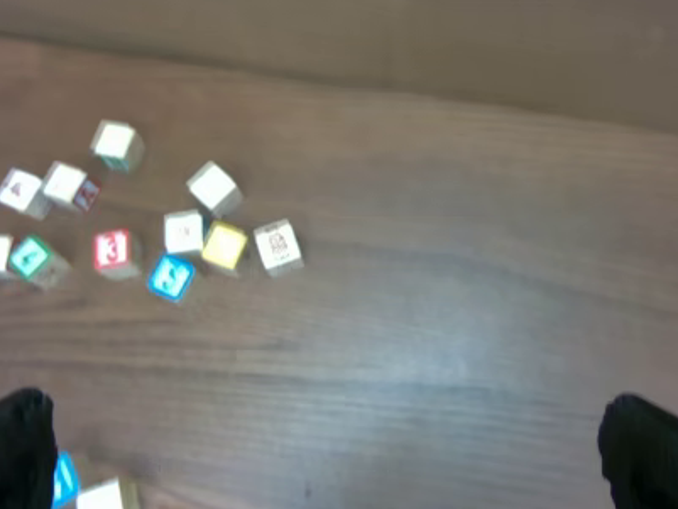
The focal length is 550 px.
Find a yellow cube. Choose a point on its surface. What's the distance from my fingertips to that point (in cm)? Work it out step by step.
Where the fingertips would meet: at (338, 420), depth ≈ 9.5 cm
Yellow cube: at (227, 239), depth ≈ 44.9 cm
Forward = object depth − fingertip depth = 44.9 − 9.5 = 35.4 cm
Right of the fingertips ≈ -9.2 cm
Down from the fingertips ≈ -1.8 cm
Straight-line distance = √(forward² + right² + down²) = √(35.4² + (-9.2)² + (-1.8)²) = 36.6 cm
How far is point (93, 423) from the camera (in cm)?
43.4
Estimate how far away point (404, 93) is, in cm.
52.4
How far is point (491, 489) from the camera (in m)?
0.39
